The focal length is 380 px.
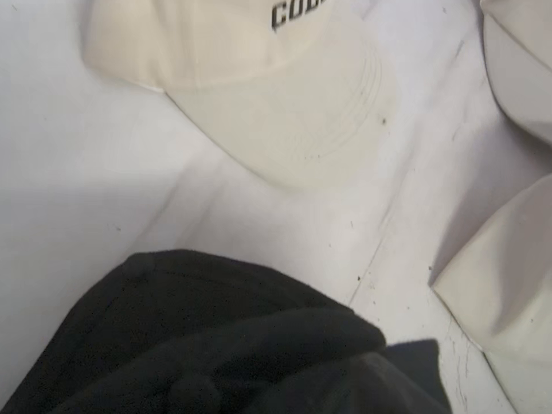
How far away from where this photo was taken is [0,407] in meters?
0.15

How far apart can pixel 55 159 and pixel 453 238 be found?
293 mm

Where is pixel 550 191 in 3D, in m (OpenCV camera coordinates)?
(0.187, -0.014, 0.342)

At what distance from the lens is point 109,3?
0.19 meters

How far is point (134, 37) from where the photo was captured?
0.20m

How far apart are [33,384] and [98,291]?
0.04m

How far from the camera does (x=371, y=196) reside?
0.30m

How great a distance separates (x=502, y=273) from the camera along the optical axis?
12.76 inches

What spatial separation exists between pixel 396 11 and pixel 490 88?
0.12 meters

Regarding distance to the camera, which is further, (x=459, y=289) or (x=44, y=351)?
(x=459, y=289)

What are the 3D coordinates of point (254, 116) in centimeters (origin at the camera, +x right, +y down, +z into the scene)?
(-1.5, -5.4, 24.5)

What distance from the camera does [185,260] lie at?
197 millimetres

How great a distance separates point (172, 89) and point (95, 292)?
11.9 cm

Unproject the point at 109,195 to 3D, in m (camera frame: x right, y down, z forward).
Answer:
(-0.090, -0.005, 0.195)

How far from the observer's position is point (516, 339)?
0.32 metres

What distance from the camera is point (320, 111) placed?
0.27 metres

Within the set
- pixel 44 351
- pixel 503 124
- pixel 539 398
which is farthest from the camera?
pixel 503 124

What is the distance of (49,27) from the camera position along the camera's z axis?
18.9 cm

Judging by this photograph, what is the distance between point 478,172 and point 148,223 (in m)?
0.29

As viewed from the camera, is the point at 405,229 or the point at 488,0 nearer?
the point at 405,229

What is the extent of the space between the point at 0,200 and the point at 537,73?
0.47 metres

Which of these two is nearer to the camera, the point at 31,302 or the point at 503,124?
the point at 31,302

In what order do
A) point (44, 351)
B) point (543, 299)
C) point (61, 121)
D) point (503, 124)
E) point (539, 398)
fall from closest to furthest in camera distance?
point (44, 351), point (61, 121), point (543, 299), point (539, 398), point (503, 124)
